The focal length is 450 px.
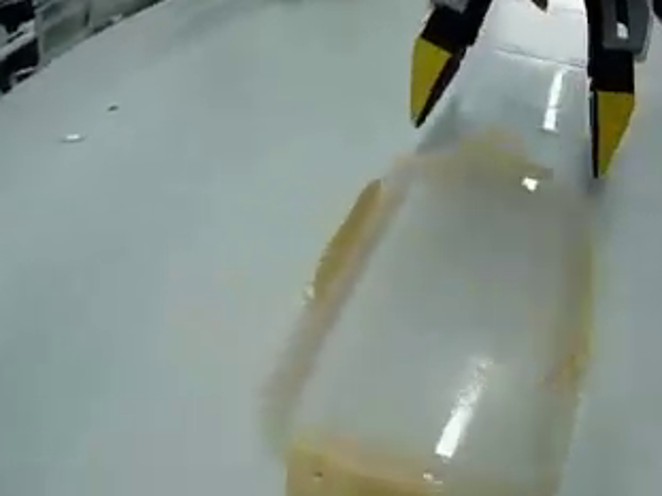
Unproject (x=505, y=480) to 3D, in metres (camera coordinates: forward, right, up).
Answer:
(0.124, 0.055, -0.074)

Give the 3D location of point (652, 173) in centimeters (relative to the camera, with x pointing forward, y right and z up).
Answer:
(22.7, 19.4, 5.7)

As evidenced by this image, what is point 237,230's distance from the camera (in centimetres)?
23.8

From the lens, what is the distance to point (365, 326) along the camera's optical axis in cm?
17.9

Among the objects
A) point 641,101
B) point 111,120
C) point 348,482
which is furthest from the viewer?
point 111,120

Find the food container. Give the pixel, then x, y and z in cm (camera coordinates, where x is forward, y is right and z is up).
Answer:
(448, 331), at (17.1, 4.6, -3.2)

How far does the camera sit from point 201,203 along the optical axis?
0.265m

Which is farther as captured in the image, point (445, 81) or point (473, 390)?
point (445, 81)

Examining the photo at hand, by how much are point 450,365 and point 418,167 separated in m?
0.129

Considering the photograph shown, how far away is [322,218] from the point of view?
0.763 feet

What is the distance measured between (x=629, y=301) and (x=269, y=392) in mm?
157

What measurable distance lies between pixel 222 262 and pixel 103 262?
8.6cm

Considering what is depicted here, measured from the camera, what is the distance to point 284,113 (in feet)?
1.078

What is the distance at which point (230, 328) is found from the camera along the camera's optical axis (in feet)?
0.627

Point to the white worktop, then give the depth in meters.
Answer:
[64,309], 0.226 meters

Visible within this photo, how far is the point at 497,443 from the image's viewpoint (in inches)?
5.27

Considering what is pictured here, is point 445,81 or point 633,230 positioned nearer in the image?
point 633,230

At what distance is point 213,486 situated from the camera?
14.2 centimetres

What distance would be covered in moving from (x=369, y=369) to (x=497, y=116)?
0.683 ft
